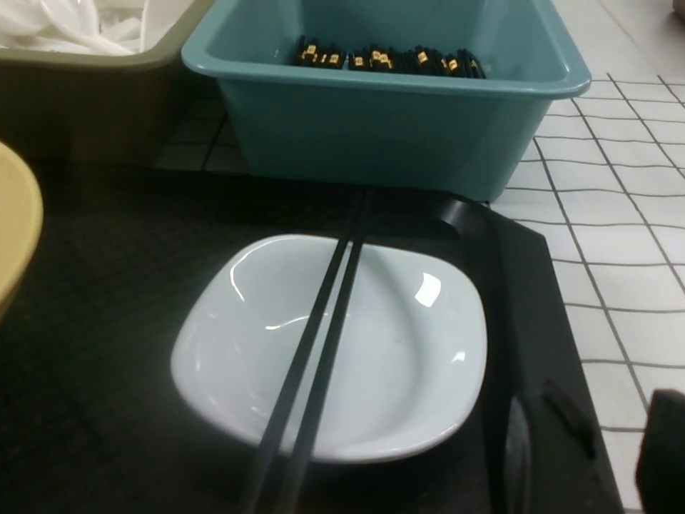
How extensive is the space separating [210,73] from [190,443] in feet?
0.641

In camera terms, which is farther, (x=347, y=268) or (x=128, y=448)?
(x=347, y=268)

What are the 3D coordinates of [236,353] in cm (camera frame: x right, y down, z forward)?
(-4.6, 4.1, 27.9)

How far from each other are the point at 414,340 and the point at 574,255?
13.4 cm

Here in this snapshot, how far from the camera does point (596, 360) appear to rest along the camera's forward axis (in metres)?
0.305

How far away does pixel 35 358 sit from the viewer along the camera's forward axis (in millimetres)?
297

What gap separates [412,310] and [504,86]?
5.28 inches

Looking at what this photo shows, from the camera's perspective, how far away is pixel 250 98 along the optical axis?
0.370m

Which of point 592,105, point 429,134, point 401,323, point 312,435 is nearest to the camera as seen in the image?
point 312,435

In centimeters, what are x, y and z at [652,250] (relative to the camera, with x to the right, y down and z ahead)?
(18.1, -0.4, 37.5)

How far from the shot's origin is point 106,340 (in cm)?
30.7

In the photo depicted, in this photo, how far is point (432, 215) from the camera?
0.393 meters

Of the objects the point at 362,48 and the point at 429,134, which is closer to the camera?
the point at 429,134

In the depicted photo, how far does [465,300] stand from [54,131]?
0.914ft

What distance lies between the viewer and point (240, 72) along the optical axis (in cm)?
35.0

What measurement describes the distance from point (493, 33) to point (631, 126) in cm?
14.0

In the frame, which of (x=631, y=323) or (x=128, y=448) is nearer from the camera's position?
(x=128, y=448)

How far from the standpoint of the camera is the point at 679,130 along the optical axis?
0.499 metres

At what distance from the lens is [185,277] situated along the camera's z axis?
0.344 meters

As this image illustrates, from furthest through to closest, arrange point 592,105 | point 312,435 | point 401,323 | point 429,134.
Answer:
1. point 592,105
2. point 429,134
3. point 401,323
4. point 312,435

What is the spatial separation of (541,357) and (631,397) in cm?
5.5

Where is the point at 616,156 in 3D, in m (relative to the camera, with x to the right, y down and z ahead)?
(0.196, -0.072, 0.462)

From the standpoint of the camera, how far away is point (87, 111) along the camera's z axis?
391 mm
